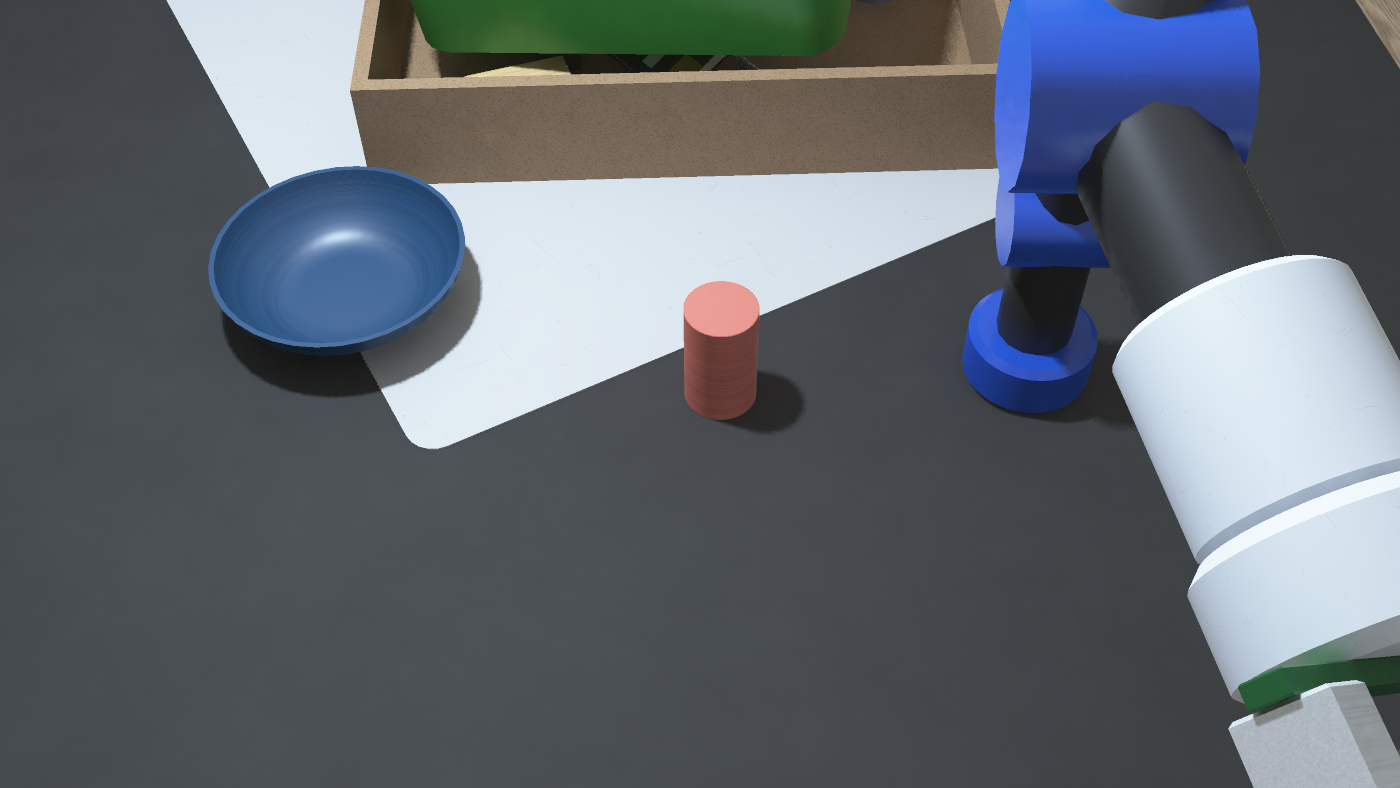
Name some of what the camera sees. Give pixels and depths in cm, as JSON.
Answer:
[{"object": "cylinder", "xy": [720, 349], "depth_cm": 79.4}]

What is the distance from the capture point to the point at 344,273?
2.962ft

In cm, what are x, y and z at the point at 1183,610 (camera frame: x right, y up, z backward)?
(24.0, -10.7, -76.1)

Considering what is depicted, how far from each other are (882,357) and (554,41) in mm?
288

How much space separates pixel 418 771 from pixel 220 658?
0.390ft

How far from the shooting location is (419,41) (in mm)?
1043

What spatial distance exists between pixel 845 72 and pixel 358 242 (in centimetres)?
30.7

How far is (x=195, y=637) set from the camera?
75.3cm

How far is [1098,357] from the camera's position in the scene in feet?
2.85

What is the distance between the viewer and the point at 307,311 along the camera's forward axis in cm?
88.4

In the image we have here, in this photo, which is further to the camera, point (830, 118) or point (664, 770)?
point (830, 118)

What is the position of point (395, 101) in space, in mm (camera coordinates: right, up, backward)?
(-180, 173, -907)

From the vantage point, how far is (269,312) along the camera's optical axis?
0.88 metres

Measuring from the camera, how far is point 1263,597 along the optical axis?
0.34 metres

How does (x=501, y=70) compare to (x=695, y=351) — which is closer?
(x=695, y=351)

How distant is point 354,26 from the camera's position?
3.474 ft

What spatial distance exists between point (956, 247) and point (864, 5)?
9.30 inches

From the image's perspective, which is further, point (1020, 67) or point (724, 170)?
point (724, 170)
